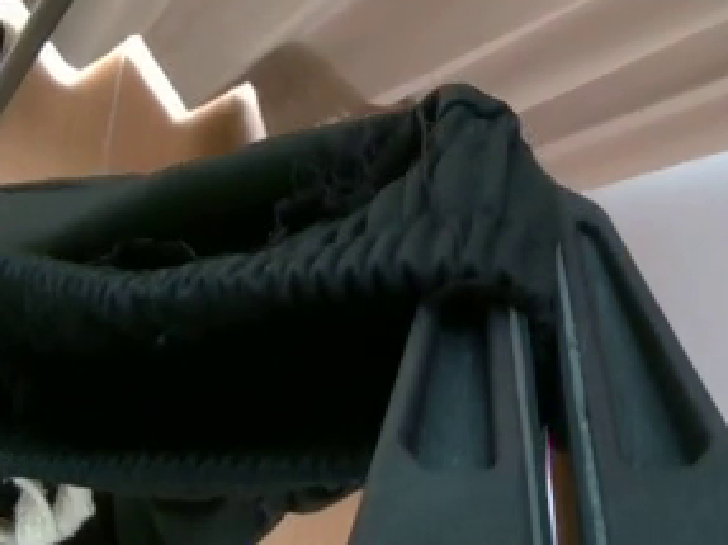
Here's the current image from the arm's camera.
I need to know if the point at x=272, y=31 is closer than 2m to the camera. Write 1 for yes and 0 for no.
1

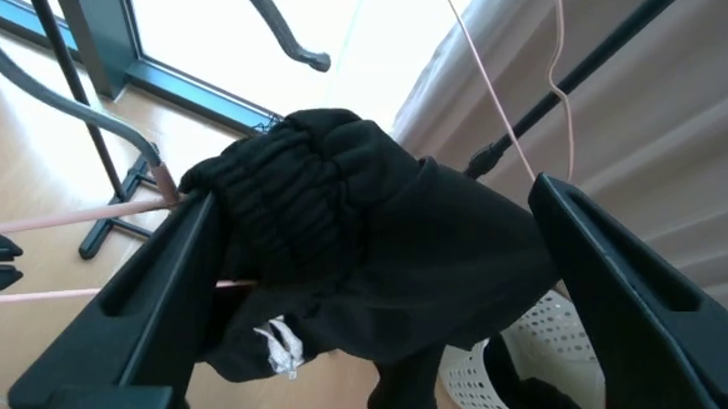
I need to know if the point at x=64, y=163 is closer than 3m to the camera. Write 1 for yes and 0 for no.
1

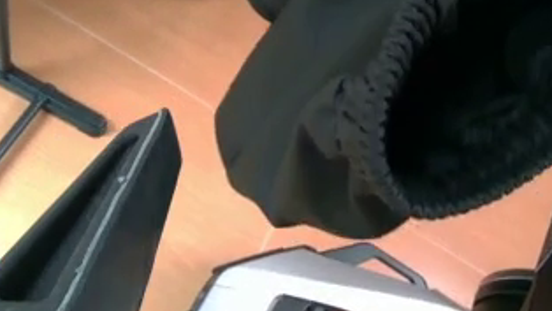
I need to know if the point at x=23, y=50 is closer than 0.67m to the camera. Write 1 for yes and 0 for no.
0

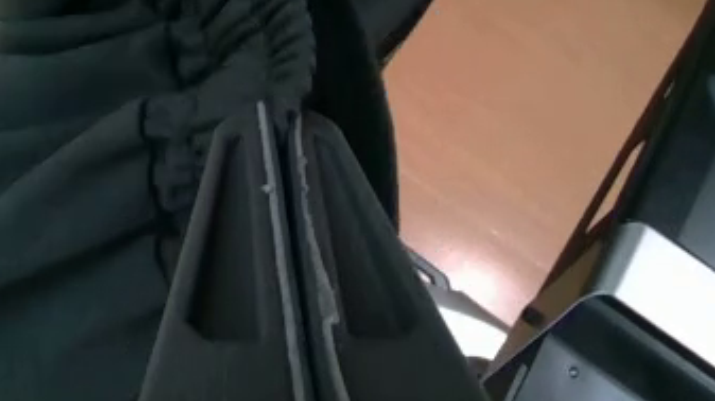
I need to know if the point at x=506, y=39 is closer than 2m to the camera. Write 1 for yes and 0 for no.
1

